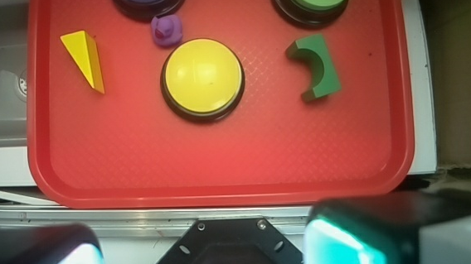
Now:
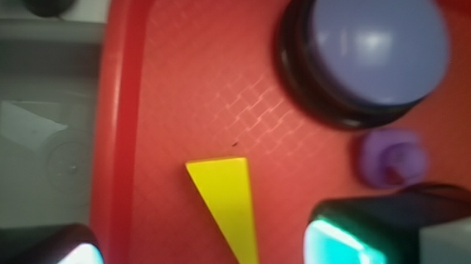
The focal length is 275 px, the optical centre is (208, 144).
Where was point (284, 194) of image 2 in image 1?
[118, 55]
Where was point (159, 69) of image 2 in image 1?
[57, 6]
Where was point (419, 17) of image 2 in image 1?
out of view
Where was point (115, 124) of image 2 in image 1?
[35, 29]
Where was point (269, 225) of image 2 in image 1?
[112, 71]
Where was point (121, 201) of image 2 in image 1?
[40, 64]
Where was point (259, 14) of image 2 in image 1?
out of view
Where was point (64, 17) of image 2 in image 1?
out of view
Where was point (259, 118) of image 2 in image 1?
[104, 22]
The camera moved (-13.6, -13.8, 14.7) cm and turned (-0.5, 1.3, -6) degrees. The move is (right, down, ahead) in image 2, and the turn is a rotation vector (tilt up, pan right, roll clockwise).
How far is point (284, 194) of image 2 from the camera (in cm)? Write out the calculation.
Same point in image 1: (118, 55)
Lens distortion: small
With the camera's turn undone = (118, 55) rotated by (0.5, -1.3, 6) degrees = (121, 42)
Disparity in x = 121 - 284 = -163 px
Pixels from centre = 121 - 208 = -87 px
Depth = (focal length · move right - pixels from centre · move ahead) / disparity = (275 · (-13.6) - (-87) · 14.7) / (-163) = (-3740 - (-1278.9)) / (-163) = -2461.1 / (-163) = 15.1 cm
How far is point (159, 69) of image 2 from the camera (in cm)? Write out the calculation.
Same point in image 1: (57, 6)
Lens distortion: too large to triangulate
Estimated depth ≈ 14.7 cm
